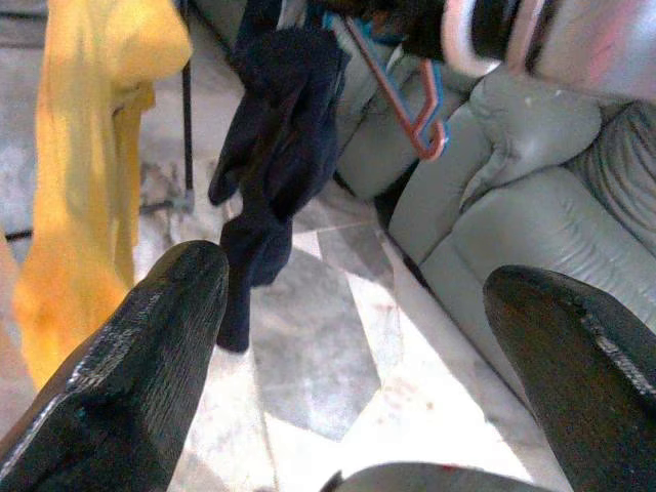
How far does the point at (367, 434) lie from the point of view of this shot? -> 90.1 centimetres
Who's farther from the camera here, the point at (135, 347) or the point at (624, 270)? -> The point at (624, 270)
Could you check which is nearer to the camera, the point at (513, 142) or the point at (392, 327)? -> The point at (513, 142)
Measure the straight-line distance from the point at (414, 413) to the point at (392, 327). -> 22.0 centimetres
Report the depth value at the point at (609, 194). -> 100.1 centimetres
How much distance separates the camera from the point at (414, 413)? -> 97.7 centimetres
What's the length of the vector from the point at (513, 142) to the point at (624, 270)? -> 37.4 centimetres
